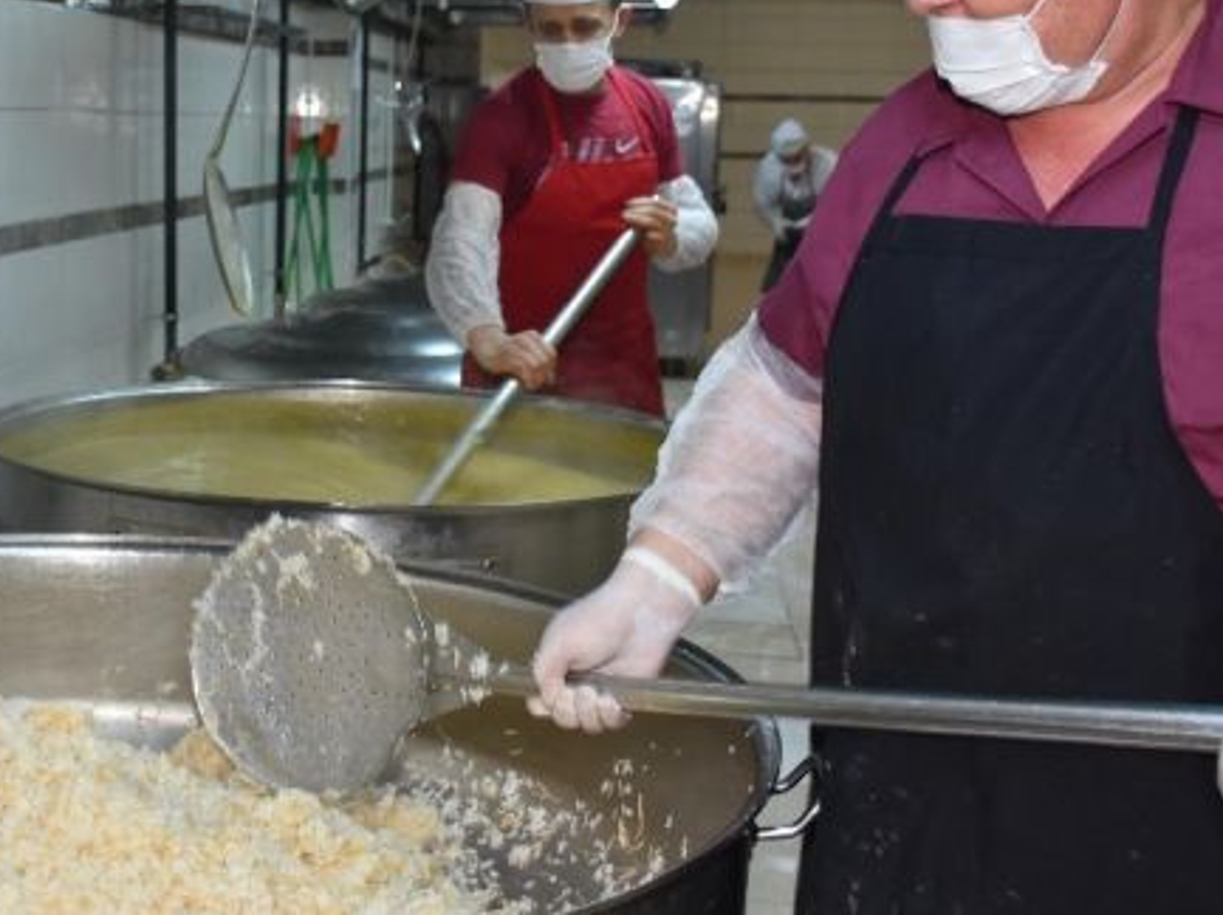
farther from camera (the long metal handle at [910, 713] vs the large metal ladle at [394, 670]) ... the large metal ladle
straight-line distance the white face mask at [1018, 52] to the long metal handle at [910, 713] ... 0.45 m
